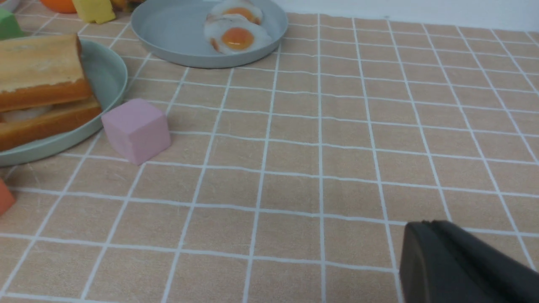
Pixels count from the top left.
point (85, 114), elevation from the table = 1.7 centimeters.
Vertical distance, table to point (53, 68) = 4.8 centimeters.
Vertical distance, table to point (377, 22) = 0.0 centimeters.
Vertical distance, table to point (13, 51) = 4.8 centimeters.
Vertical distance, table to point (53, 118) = 1.9 centimeters.
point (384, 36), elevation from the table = 0.0 centimeters.
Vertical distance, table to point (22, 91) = 4.8 centimeters.
